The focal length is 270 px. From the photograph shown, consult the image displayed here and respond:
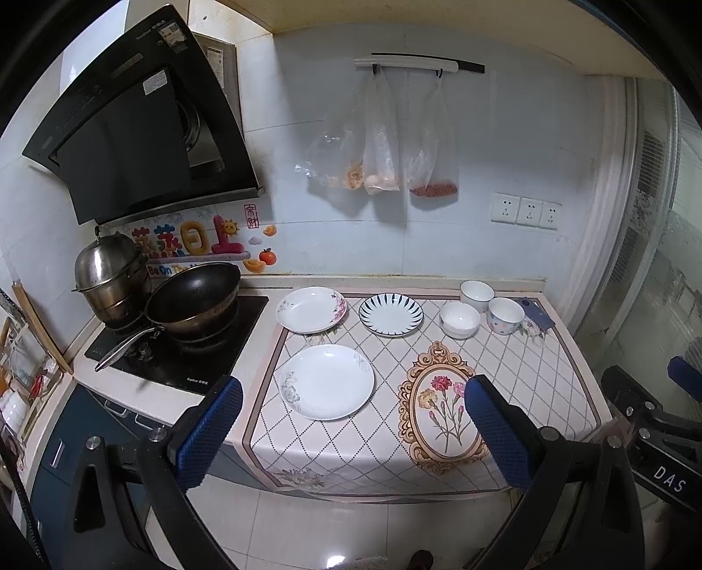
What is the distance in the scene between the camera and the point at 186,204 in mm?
654

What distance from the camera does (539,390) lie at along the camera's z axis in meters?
0.521

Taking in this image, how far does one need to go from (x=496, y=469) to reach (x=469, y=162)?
2.569 ft

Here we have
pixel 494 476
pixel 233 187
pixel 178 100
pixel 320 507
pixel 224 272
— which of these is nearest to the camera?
pixel 178 100

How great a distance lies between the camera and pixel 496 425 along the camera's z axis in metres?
0.085

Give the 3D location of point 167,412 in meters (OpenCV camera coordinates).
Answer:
(-0.458, 0.282, 0.503)

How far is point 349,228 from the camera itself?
782mm

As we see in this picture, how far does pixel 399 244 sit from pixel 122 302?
0.926 metres

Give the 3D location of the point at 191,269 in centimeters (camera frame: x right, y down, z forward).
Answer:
(-53.5, -9.3, 77.6)

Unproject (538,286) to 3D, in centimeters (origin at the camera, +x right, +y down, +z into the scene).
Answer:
(68.7, -4.4, 83.0)

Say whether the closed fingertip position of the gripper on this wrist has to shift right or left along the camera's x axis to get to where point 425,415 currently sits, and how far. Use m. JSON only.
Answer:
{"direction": "right", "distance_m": 0.151}

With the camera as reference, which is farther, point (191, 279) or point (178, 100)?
point (191, 279)

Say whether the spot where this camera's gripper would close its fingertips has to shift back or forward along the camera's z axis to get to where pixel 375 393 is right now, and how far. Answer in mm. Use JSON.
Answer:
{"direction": "forward", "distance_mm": 437}

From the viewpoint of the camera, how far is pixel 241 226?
31.26 inches

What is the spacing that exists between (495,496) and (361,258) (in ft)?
4.069

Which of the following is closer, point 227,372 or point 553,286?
point 227,372

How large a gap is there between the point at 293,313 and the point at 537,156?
887mm

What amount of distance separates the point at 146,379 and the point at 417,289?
88.9cm

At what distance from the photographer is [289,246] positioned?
0.830 m

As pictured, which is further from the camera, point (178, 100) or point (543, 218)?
point (543, 218)

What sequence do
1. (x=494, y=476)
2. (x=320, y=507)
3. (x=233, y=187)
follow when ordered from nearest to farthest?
(x=494, y=476)
(x=233, y=187)
(x=320, y=507)

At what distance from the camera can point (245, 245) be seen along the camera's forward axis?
0.837 metres

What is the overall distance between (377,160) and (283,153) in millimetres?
274

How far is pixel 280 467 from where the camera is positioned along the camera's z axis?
0.495 m

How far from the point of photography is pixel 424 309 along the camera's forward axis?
792 millimetres

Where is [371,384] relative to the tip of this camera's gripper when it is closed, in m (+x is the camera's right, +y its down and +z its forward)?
(0.040, 0.155, 0.439)

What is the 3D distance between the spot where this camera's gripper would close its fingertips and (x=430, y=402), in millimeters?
482
